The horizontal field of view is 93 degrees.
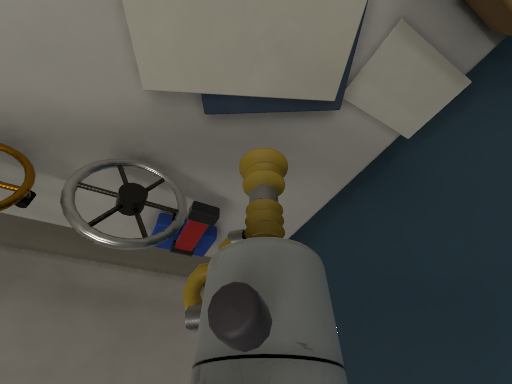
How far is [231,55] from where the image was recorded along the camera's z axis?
0.396 m

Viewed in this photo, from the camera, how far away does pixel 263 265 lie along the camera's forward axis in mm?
65

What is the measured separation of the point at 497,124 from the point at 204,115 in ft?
1.856

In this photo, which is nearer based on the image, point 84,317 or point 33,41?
point 33,41

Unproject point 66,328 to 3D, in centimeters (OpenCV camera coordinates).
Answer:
(-142.0, 102.3, 182.8)

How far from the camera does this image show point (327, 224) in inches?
31.00

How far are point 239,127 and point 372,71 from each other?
0.278m

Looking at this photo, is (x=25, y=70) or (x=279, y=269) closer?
(x=279, y=269)

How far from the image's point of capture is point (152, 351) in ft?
6.548

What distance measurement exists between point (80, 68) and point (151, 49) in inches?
5.92

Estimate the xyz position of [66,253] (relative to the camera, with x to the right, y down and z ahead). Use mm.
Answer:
(-1630, 529, 2100)

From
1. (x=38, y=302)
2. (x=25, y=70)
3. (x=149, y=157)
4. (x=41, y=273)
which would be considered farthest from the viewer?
(x=41, y=273)

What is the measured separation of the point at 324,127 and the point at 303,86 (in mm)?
132

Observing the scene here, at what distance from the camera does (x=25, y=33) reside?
38.7 centimetres

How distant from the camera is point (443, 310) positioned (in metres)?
0.447

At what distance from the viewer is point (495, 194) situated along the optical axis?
1.417ft

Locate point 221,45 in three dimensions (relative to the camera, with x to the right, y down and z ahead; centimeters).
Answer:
(-5.4, -23.1, 38.5)

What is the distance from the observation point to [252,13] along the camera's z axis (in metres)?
0.358

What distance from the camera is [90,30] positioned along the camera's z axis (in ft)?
1.278

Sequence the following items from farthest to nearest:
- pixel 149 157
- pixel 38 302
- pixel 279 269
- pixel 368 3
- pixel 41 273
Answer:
1. pixel 41 273
2. pixel 38 302
3. pixel 149 157
4. pixel 368 3
5. pixel 279 269

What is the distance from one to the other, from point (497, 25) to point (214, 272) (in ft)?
1.925

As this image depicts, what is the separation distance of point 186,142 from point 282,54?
273 mm

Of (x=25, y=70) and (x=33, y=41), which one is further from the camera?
(x=25, y=70)
